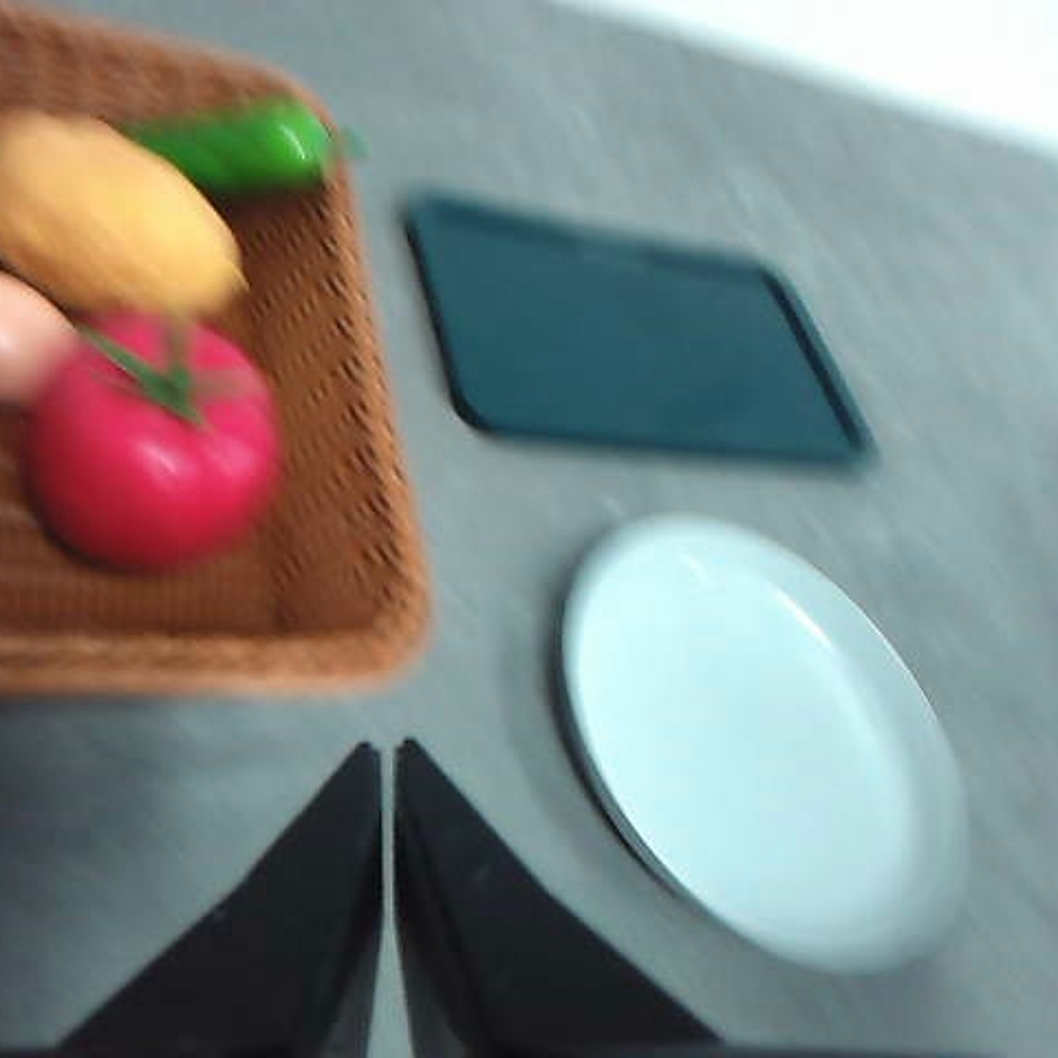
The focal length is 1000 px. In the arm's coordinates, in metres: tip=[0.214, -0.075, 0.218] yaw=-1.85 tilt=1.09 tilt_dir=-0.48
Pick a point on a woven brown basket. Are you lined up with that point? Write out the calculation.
Woven brown basket: pixel (351, 530)
Spot straight below the gripper: below the picture
Offset right in the picture ≈ 0.038 m
Offset up in the picture ≈ 0.160 m
Picture right, in the arm's axes = (cos(yaw), sin(yaw)) = (cos(-1.85), sin(-1.85)) = (-0.276, -0.961)
Picture up, in the arm's axes = (-sin(yaw), cos(yaw)) = (0.961, -0.276)
Move = offset right * picture right + offset up * picture up = 0.038 * (-0.276, -0.961) + 0.160 * (0.961, -0.276) = (0.143, -0.081) m
Goal = tip + move = (0.214, -0.075) + (0.143, -0.081) = (0.357, -0.156) m
Length of the move = sqrt(0.143^2 + (-0.081)^2) = 0.164 m
Lined up (within 0.02 m)? 0.164 >= 0.02, so no
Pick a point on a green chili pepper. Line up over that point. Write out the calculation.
Green chili pepper: pixel (228, 148)
Spot straight below the gripper: below the picture
Offset right in the picture ≈ -0.026 m
Offset up in the picture ≈ 0.316 m
Picture right, in the arm's axes = (cos(yaw), sin(yaw)) = (cos(-1.85), sin(-1.85)) = (-0.276, -0.961)
Picture up, in the arm's axes = (-sin(yaw), cos(yaw)) = (0.961, -0.276)
Move = offset right * picture right + offset up * picture up = -0.026 * (-0.276, -0.961) + 0.316 * (0.961, -0.276) = (0.311, -0.062) m
Goal = tip + move = (0.214, -0.075) + (0.311, -0.062) = (0.525, -0.137) m
Length of the move = sqrt(0.311^2 + (-0.062)^2) = 0.317 m
Lined up before moving (within 0.02 m)? 0.317 >= 0.02, so no
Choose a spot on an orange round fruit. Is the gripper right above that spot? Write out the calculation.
Orange round fruit: pixel (106, 214)
Spot straight below the gripper: below the picture
Offset right in the picture ≈ -0.062 m
Offset up in the picture ≈ 0.250 m
Picture right, in the arm's axes = (cos(yaw), sin(yaw)) = (cos(-1.85), sin(-1.85)) = (-0.276, -0.961)
Picture up, in the arm's axes = (-sin(yaw), cos(yaw)) = (0.961, -0.276)
Move = offset right * picture right + offset up * picture up = -0.062 * (-0.276, -0.961) + 0.250 * (0.961, -0.276) = (0.257, -0.009) m
Goal = tip + move = (0.214, -0.075) + (0.257, -0.009) = (0.471, -0.084) m
Length of the move = sqrt(0.257^2 + (-0.009)^2) = 0.257 m
Lined up (within 0.02 m)? 0.257 >= 0.02, so no
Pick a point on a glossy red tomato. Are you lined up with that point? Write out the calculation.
Glossy red tomato: pixel (153, 452)
Spot straight below the gripper: below the picture
Offset right in the picture ≈ -0.032 m
Offset up in the picture ≈ 0.145 m
Picture right, in the arm's axes = (cos(yaw), sin(yaw)) = (cos(-1.85), sin(-1.85)) = (-0.276, -0.961)
Picture up, in the arm's axes = (-sin(yaw), cos(yaw)) = (0.961, -0.276)
Move = offset right * picture right + offset up * picture up = -0.032 * (-0.276, -0.961) + 0.145 * (0.961, -0.276) = (0.148, -0.009) m
Goal = tip + move = (0.214, -0.075) + (0.148, -0.009) = (0.362, -0.084) m
Length of the move = sqrt(0.148^2 + (-0.009)^2) = 0.148 m
Lined up (within 0.02 m)? 0.148 >= 0.02, so no
